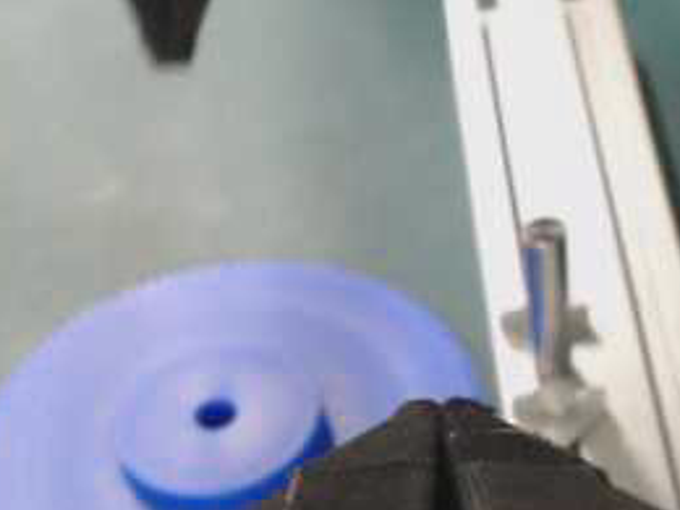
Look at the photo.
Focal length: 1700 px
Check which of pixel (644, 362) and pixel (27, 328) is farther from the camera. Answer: pixel (27, 328)
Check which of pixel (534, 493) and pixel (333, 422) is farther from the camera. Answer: pixel (333, 422)
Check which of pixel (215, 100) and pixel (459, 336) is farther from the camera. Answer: pixel (215, 100)
